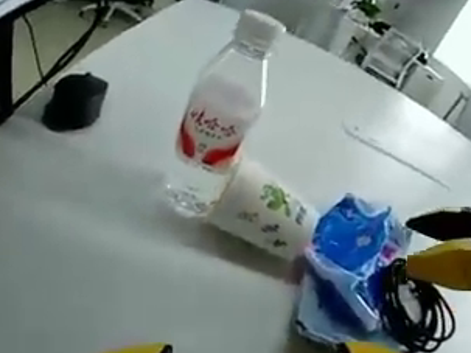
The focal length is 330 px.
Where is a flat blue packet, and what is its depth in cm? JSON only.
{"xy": [328, 313], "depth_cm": 25.8}
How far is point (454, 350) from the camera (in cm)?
30.2
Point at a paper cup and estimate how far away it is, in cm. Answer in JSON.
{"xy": [265, 210], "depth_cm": 25.1}
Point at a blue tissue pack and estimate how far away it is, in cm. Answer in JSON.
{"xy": [355, 249], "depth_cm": 30.8}
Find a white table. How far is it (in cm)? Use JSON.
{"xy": [59, 268], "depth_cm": 20.1}
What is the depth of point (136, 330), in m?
0.20
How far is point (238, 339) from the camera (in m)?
0.23
